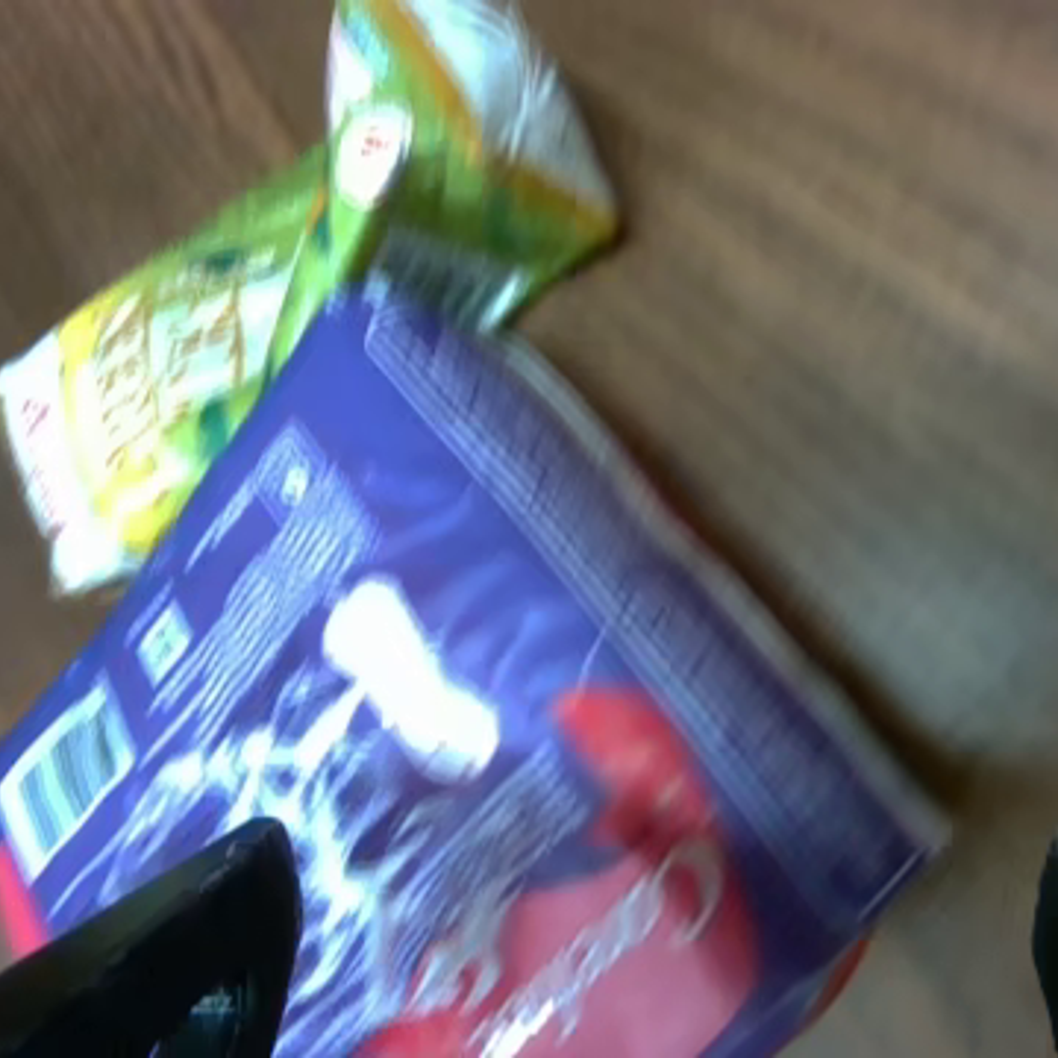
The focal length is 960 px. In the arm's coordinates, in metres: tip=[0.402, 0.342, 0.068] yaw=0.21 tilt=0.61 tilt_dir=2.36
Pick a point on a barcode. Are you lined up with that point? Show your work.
Barcode: at (72, 765)
Spot straight below the gripper: (712, 836)
Error right in the image: about -0.107 m
Error up in the image: about 0.000 m
Image right, in the arm's axes = (cos(yaw), sin(yaw)) = (cos(0.21), sin(0.21)) = (0.978, 0.208)
Image up, in the arm's axes = (-sin(yaw), cos(yaw)) = (-0.208, 0.978)
Move = error right * image right + error up * image up = -0.107 * (0.978, 0.208) + 0.000 * (-0.208, 0.978) = (-0.105, -0.022) m
Target = tip + move = (0.402, 0.342) + (-0.105, -0.022) = (0.297, 0.320) m
Distance to move = sqrt((-0.105)^2 + (-0.022)^2) = 0.107 m
Lined up (within 0.02 m)? 0.107 >= 0.02, so no
